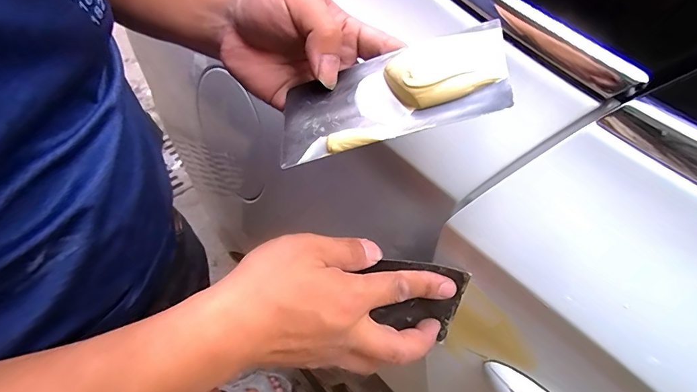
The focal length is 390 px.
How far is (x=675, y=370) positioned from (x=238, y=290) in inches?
9.52

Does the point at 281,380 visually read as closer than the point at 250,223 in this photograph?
No

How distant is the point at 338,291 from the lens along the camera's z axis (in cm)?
24.3

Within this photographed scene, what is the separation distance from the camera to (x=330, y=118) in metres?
0.234

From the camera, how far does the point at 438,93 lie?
0.208m

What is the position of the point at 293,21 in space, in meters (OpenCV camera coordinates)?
(-0.034, -0.106, 0.238)

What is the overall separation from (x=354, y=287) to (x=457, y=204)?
99 millimetres

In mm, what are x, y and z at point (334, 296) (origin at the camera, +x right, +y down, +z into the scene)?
(-9, 61, 241)

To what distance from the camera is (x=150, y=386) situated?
202 mm

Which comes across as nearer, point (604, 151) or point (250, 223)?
point (604, 151)

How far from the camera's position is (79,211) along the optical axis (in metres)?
0.244

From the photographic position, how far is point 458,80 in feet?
0.681

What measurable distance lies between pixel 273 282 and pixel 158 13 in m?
0.229

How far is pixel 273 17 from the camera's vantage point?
0.780 ft

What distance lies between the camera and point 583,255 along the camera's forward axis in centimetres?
22.7

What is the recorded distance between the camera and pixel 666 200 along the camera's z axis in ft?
0.677

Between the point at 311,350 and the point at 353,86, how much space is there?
0.167 m

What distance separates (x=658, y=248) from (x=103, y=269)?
13.60 inches

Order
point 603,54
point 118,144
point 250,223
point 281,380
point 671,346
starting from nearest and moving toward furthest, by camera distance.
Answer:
1. point 671,346
2. point 603,54
3. point 118,144
4. point 250,223
5. point 281,380

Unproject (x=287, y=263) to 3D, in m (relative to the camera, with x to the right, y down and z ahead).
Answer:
(-0.038, 0.042, 0.243)

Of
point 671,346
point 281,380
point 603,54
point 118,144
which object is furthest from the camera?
point 281,380

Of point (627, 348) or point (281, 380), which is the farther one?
point (281, 380)

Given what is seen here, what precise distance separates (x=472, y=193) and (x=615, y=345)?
12.1cm
